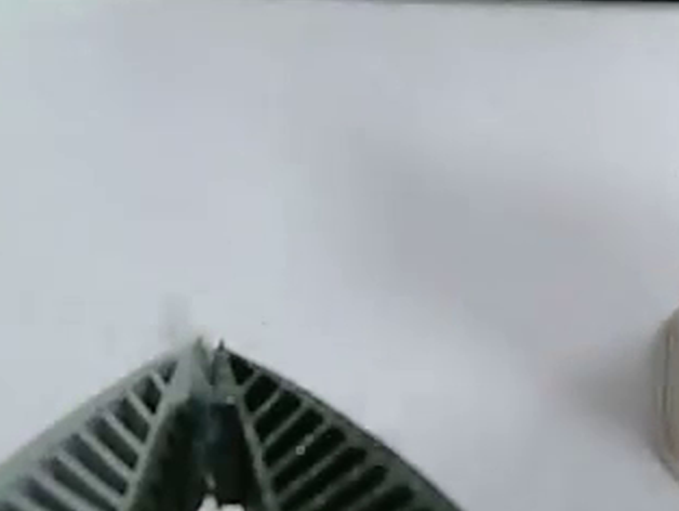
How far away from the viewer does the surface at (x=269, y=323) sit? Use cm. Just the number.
34.4
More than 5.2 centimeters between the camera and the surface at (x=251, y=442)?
Yes.
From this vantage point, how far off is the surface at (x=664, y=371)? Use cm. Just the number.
32.3
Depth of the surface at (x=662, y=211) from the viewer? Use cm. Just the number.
36.7
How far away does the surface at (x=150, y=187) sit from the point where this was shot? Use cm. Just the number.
39.2
